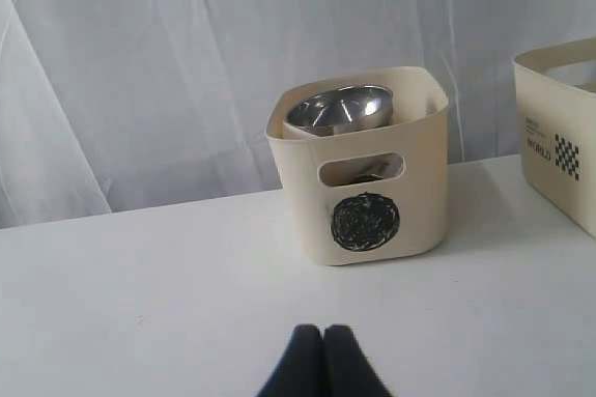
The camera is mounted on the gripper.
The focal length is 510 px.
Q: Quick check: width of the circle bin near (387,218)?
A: Close to 15.6 cm.
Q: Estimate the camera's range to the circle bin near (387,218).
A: Somewhere near 48.4 cm.
